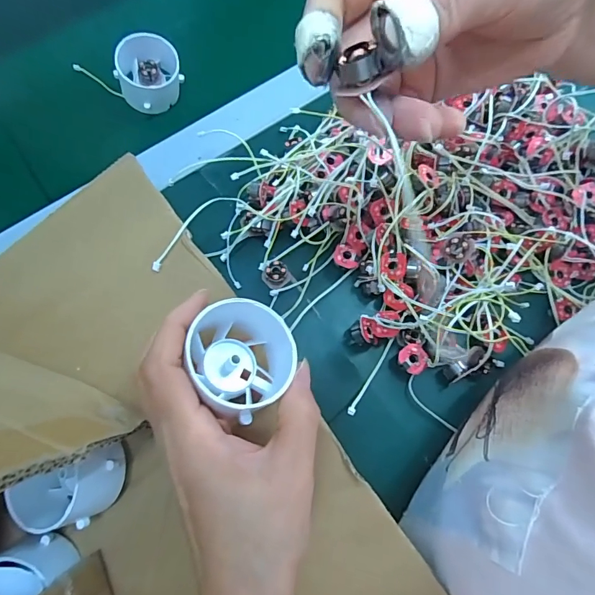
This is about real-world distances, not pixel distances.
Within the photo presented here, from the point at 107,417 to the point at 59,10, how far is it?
433 mm

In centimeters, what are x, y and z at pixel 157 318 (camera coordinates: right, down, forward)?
(-8.4, 1.3, 24.2)

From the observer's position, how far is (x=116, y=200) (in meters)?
0.255

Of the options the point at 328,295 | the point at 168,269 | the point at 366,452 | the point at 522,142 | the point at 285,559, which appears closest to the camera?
the point at 285,559

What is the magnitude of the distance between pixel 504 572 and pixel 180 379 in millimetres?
148

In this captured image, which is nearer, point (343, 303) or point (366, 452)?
point (366, 452)

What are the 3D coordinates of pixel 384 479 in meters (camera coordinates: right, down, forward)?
(0.056, 0.121, 0.281)

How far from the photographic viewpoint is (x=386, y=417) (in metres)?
0.297

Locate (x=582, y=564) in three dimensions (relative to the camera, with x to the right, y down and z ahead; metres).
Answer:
(0.093, 0.088, 0.145)

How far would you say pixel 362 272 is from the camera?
12.58 inches

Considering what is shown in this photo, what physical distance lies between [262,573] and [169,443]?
6.0cm

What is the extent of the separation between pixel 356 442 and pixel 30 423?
20.3cm

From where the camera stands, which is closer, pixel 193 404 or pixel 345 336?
pixel 193 404

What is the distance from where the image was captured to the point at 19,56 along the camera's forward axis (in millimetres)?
378

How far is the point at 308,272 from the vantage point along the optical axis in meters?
0.318

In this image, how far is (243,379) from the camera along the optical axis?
0.663ft

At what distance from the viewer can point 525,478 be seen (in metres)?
0.186

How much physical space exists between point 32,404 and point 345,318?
0.688ft

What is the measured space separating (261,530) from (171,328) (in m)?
0.088

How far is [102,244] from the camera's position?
0.844ft

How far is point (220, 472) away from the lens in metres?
0.158

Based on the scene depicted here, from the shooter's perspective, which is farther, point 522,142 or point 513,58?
point 522,142

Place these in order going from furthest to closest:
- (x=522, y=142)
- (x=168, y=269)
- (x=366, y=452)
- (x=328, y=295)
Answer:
1. (x=522, y=142)
2. (x=328, y=295)
3. (x=366, y=452)
4. (x=168, y=269)
